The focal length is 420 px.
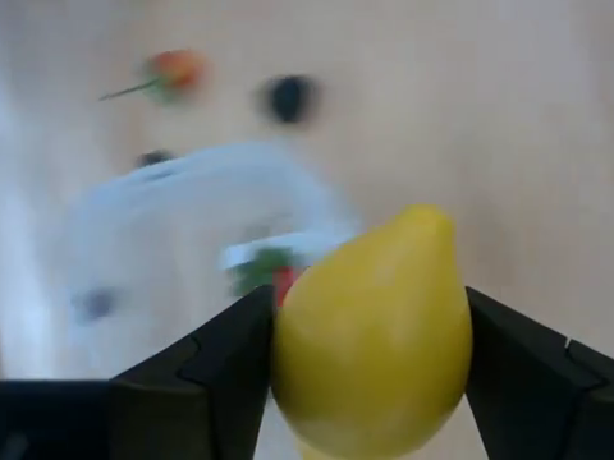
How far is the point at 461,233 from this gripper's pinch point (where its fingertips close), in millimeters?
102

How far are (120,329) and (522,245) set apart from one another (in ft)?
0.814

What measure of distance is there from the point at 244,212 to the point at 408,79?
113mm

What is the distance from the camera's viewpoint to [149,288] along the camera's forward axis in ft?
0.881

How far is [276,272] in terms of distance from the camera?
230 mm

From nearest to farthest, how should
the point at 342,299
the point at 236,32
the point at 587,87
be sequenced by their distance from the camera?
the point at 342,299, the point at 587,87, the point at 236,32

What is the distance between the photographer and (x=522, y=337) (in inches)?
2.85

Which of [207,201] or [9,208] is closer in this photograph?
[207,201]

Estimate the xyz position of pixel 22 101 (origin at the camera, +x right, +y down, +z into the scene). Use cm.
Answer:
(-22.0, -9.9, 32.3)

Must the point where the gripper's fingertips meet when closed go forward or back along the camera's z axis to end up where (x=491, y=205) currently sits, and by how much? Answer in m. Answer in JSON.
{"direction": "forward", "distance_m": 0.076}

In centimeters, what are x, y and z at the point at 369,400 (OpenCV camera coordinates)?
(1.1, 3.0, 7.2)

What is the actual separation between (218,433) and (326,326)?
25 mm

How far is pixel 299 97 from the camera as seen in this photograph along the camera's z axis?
223mm

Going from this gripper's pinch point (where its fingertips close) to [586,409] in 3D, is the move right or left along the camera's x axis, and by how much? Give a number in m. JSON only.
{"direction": "right", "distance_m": 0.023}

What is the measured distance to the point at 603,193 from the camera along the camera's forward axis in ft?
0.544

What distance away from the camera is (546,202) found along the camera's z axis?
17.5cm

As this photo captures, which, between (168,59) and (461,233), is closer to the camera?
(461,233)

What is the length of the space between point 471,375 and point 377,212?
13.0cm

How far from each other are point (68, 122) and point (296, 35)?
0.600 ft

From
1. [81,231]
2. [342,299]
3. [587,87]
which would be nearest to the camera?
[342,299]

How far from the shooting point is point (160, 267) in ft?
0.867

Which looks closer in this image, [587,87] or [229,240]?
[587,87]

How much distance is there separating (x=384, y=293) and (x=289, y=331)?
0.020 metres

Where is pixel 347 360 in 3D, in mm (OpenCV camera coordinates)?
(7, 23, 73)

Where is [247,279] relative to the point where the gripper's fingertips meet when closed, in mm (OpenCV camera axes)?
(-47, 8, 129)

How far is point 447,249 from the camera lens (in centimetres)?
8.1

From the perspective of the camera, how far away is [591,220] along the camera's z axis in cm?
16.7
